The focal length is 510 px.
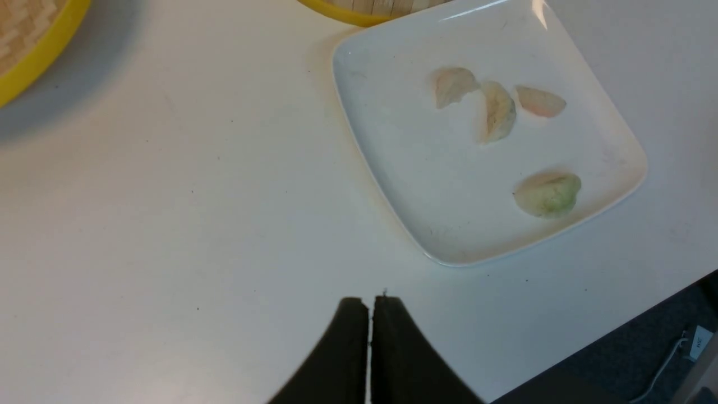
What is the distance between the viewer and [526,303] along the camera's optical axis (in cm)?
41.8

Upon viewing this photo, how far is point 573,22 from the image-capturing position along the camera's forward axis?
51.7cm

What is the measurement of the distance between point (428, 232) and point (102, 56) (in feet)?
1.043

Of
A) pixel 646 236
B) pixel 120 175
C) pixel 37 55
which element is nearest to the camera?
pixel 37 55

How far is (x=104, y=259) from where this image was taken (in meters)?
0.387

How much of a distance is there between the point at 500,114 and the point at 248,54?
0.232m

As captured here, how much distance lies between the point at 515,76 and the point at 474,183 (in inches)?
4.74

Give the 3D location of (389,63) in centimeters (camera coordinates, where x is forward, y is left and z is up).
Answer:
(46.7, -2.6, 13.3)

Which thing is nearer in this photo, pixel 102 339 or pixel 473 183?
pixel 102 339

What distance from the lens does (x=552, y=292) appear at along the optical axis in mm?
424

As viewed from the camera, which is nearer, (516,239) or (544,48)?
(516,239)

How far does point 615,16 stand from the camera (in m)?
0.527

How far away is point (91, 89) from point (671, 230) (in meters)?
0.521

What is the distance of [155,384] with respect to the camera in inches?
14.33

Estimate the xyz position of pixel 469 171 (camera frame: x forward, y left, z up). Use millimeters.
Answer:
(444, -95, 32)

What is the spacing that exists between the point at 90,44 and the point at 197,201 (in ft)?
0.575

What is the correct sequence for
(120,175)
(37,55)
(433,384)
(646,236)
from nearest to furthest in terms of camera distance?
1. (433,384)
2. (37,55)
3. (120,175)
4. (646,236)

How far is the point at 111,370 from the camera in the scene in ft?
1.192

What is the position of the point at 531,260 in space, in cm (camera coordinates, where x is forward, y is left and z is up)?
(43.0, -14.4, -4.4)

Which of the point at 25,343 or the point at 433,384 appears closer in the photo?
the point at 433,384

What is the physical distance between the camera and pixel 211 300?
1.270 feet

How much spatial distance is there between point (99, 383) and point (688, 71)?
1.970 ft

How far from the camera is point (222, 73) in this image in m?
0.449
